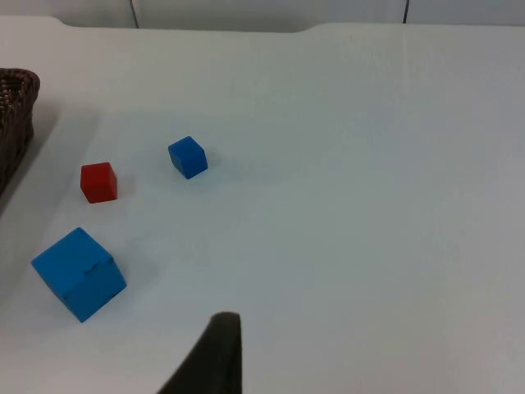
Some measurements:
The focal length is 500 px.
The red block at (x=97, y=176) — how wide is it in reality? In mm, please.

Around 37 millimetres across.

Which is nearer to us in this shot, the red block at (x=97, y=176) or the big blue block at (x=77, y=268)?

Looks like the big blue block.

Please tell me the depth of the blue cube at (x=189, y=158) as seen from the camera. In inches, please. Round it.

That's 21 inches.

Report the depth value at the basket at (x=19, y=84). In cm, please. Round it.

I'd say 57 centimetres.

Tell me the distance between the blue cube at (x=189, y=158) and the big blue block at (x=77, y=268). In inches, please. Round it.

approx 7 inches

